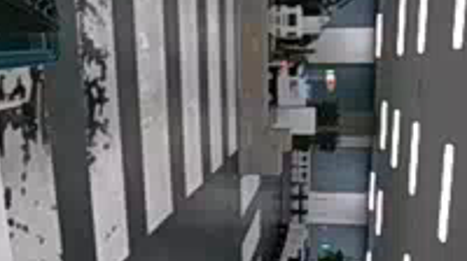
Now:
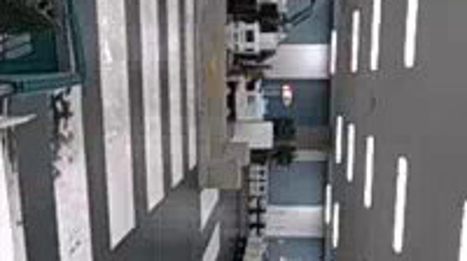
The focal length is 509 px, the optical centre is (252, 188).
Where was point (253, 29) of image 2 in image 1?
[295, 12]
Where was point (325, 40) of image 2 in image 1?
[371, 23]
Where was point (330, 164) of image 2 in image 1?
[374, 150]
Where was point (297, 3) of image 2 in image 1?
out of view
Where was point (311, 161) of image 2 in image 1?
[355, 148]
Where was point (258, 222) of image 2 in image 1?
[299, 209]
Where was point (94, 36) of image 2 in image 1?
[130, 19]
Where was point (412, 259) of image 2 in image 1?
[457, 249]
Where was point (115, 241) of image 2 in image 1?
[152, 225]
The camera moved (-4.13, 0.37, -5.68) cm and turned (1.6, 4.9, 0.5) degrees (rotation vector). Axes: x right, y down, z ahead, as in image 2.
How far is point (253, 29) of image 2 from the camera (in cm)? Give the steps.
In image 1: (295, 12)
Lens distortion: small
With the camera's turn undone = (295, 12) rotated by (-1.6, -4.9, -0.5) degrees = (250, 28)
Shift in x = 250 - 253 = -3 px, too small to triangulate
Depth ≈ 885.7 cm
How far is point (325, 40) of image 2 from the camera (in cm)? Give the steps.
In image 1: (371, 23)
Lens distortion: small
With the camera's turn undone = (371, 23) rotated by (-1.6, -4.9, -0.5) degrees = (324, 40)
Shift in x = 324 - 325 = -1 px, too small to triangulate
Depth ≈ 1217.7 cm
